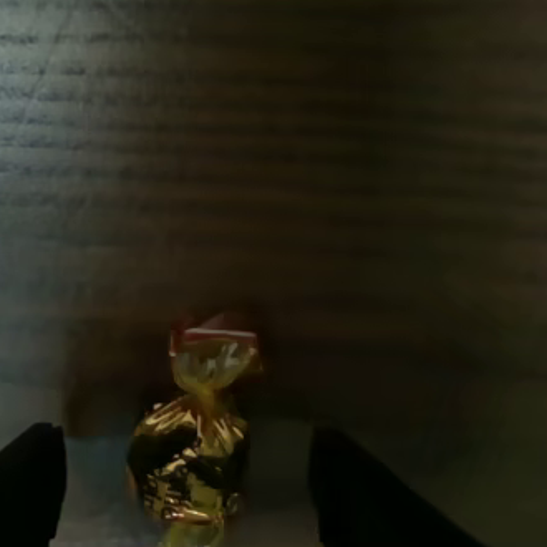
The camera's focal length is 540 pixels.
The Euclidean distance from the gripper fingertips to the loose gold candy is 0.3 inches.
